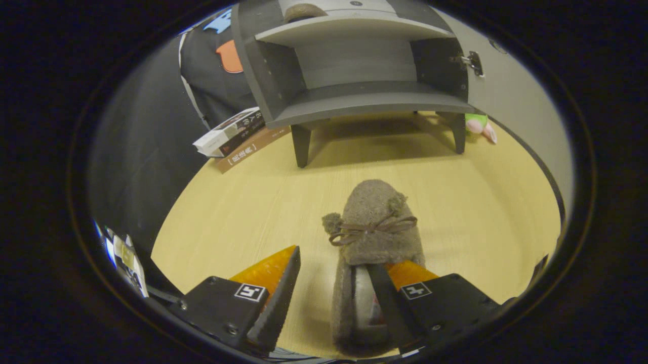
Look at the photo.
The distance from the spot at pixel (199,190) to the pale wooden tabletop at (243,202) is 23.0 cm.
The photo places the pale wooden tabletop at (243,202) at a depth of 29.4 cm.
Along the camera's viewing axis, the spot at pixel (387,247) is 11.3 cm out.
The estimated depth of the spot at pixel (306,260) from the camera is 18.7 cm.
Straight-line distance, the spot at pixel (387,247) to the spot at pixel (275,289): 8.5 cm.
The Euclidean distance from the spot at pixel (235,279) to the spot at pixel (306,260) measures 11.9 cm.
